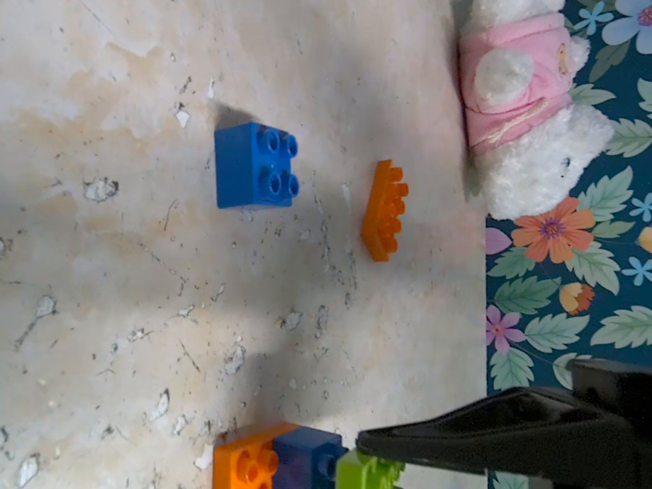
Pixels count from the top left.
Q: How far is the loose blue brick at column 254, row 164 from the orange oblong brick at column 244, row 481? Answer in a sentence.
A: From the loose blue brick at column 254, row 164 to the orange oblong brick at column 244, row 481 it is 122mm.
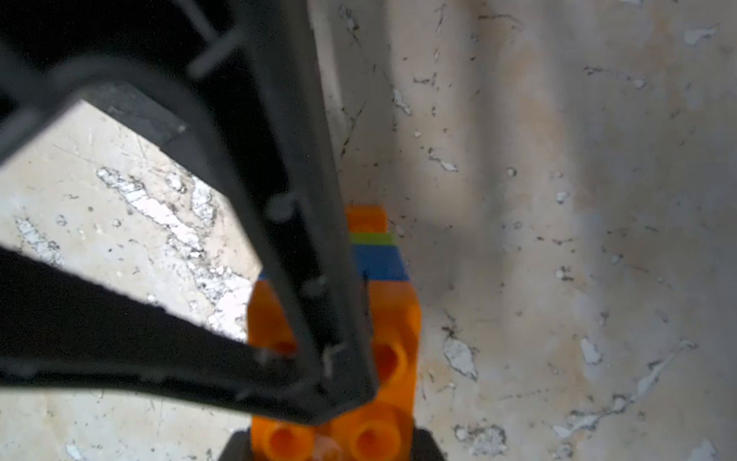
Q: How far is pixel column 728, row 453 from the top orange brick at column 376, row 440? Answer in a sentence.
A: From pixel column 728, row 453 to the top orange brick at column 376, row 440 it is 170mm.
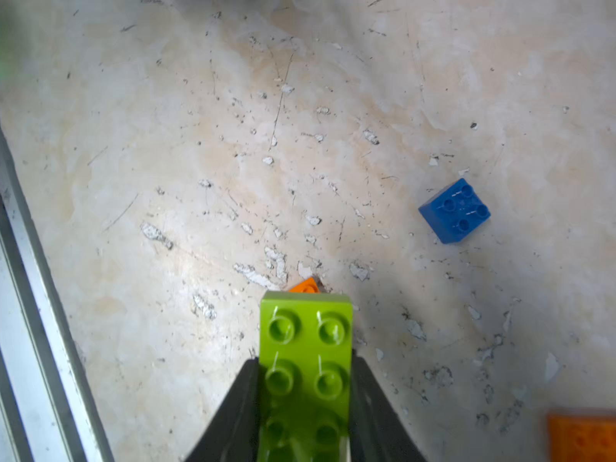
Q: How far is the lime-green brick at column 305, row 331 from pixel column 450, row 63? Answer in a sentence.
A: From the lime-green brick at column 305, row 331 to pixel column 450, row 63 it is 238mm.
